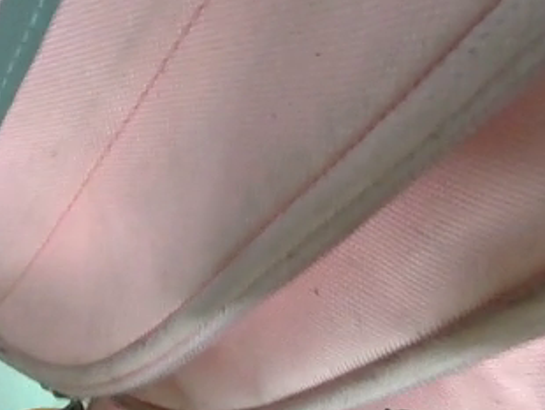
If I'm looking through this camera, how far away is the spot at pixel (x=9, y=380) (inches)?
16.4 inches
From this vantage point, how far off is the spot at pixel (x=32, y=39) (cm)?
12.2 centimetres
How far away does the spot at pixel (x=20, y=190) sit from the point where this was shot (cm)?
14.0 centimetres
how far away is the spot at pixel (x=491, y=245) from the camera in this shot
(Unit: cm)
10.7 centimetres
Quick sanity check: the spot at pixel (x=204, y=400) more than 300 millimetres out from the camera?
No
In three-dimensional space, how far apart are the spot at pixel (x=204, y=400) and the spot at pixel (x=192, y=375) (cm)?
0.7 centimetres
